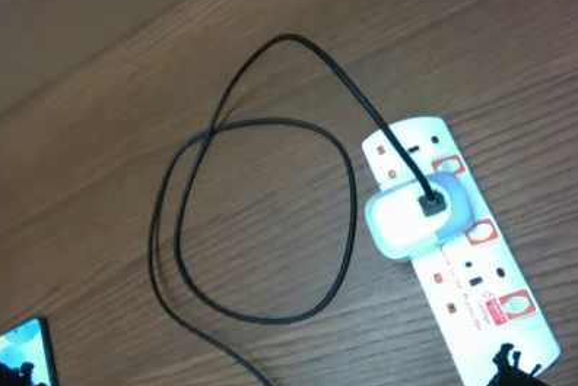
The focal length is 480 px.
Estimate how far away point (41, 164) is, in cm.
56.8
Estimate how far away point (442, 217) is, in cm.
31.4
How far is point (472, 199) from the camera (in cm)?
34.6
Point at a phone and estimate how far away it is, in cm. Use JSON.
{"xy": [22, 345], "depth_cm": 50.5}
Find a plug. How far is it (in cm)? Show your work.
Pixel: (415, 224)
Edge pixels: (373, 235), (467, 198)
Size in pixels = sqrt((467 - 373)^2 + (235 - 198)^2) = 101 px
True size ≈ 6.6 cm
Depth = focal length * true size / size in pixels = 480 * 6.6 / 101 = 31.4 cm
